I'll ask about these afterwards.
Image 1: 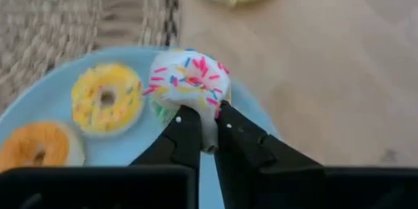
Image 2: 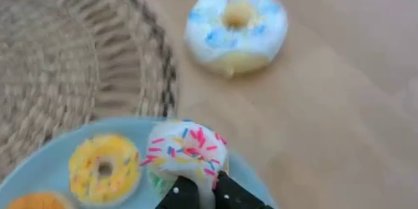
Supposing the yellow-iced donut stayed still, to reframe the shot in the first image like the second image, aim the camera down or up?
up
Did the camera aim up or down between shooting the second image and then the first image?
down
